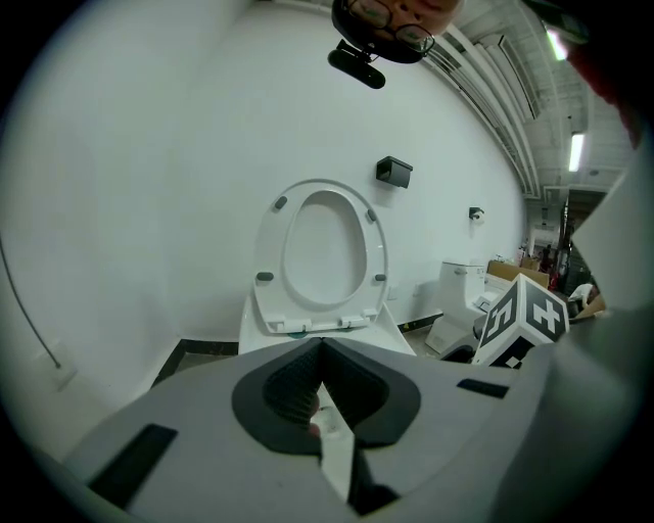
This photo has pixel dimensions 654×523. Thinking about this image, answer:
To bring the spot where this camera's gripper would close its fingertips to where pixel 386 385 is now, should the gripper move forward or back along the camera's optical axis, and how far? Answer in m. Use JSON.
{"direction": "back", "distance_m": 0.058}

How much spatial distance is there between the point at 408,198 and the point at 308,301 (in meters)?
0.880

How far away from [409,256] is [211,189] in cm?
115.0

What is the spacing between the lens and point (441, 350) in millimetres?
802

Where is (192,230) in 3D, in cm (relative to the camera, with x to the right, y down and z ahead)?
(-58.8, -13.7, 55.2)

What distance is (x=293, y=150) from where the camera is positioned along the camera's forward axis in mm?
613

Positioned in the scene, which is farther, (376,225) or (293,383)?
(376,225)

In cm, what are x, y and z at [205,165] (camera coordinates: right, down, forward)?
(-52.4, -41.9, 51.0)

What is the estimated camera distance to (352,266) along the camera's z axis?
43.8 centimetres

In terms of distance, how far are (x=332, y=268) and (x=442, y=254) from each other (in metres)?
1.118

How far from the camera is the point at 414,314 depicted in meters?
1.069

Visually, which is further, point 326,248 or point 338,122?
point 338,122

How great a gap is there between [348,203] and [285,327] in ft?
1.207

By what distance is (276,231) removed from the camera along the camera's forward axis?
0.354 m

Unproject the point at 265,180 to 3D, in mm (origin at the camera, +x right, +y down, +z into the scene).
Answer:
(-265, -357, 607)

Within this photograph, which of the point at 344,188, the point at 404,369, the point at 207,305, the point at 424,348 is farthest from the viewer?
the point at 424,348

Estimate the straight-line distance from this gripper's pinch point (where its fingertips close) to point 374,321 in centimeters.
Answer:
36.6

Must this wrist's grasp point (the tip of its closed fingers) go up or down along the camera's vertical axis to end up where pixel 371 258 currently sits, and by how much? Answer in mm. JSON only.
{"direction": "up", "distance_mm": 60}

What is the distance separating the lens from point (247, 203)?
60.7cm

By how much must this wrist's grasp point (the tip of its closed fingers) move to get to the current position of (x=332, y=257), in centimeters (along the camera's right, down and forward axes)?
(1.2, -6.3, 31.9)

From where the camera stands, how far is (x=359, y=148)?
0.697m

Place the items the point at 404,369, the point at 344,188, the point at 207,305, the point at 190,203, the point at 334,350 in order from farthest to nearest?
the point at 207,305
the point at 190,203
the point at 344,188
the point at 334,350
the point at 404,369

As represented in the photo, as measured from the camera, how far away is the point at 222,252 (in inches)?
24.19

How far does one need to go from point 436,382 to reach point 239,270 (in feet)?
2.456

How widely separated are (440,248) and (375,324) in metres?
0.998

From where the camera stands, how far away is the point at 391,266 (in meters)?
0.903

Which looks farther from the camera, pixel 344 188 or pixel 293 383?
pixel 344 188
